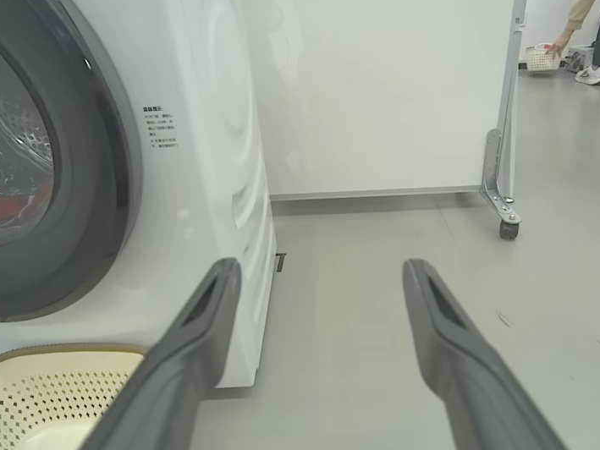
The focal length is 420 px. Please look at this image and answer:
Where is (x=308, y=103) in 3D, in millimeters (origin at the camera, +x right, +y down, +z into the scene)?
(18, -288, 1025)

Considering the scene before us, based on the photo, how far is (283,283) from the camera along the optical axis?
91.1 cm

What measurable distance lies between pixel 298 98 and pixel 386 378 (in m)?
0.68

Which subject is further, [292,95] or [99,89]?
[292,95]

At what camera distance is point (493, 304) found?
777 mm

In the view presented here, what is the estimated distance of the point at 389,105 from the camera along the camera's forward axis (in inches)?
40.20

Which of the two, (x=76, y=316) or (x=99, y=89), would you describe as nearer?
(x=99, y=89)

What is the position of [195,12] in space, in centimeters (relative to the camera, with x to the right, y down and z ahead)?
(-11.7, -23.6, 48.5)

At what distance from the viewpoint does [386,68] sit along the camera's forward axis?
3.230 ft

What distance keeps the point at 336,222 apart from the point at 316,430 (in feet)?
2.16

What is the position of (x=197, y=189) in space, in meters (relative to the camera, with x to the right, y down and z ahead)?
(-0.119, -0.040, 0.487)

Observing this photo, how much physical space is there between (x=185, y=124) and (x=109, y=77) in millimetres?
83

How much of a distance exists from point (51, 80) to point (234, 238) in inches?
10.77

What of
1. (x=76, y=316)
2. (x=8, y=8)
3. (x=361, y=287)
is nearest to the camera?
(x=8, y=8)

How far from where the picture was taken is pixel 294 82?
1.00 metres

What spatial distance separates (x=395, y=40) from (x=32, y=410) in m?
0.99

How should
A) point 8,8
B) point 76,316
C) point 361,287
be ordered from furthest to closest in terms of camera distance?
1. point 361,287
2. point 76,316
3. point 8,8

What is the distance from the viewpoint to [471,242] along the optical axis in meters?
0.98

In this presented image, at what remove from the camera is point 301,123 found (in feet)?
3.44

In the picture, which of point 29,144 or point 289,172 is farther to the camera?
point 289,172

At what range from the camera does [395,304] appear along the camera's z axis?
0.80 meters

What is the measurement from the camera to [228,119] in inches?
23.56

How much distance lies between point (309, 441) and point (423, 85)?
2.668 ft
